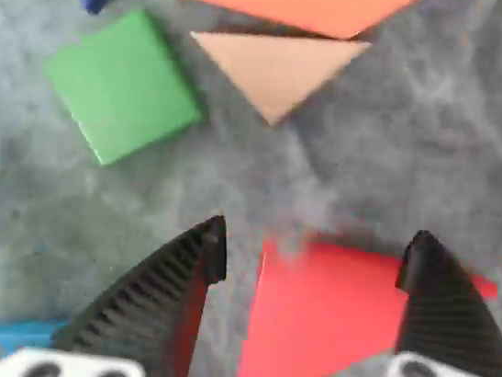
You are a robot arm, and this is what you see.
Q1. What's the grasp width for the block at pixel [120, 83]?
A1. 3.5 cm.

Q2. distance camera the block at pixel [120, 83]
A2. 11.8 cm.

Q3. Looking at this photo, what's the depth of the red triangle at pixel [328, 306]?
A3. 13.4 cm.

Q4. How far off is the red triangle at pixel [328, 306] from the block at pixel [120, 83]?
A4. 9.4 cm.

